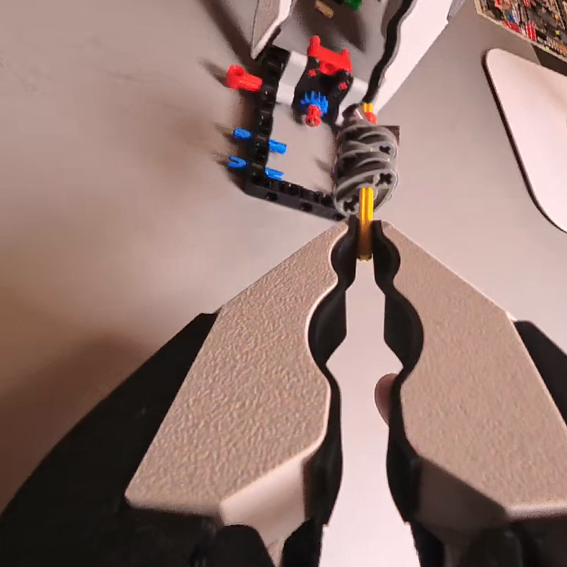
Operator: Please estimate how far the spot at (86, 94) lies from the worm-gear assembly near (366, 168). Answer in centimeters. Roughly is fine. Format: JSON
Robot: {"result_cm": 12}
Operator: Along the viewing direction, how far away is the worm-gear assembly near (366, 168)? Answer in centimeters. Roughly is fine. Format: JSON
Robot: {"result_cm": 15}
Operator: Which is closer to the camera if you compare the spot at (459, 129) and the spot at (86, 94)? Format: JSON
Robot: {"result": "spot at (86, 94)"}
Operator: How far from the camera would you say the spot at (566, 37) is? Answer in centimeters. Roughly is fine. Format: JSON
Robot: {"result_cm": 44}
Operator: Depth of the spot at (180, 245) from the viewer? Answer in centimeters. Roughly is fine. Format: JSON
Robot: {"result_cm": 20}
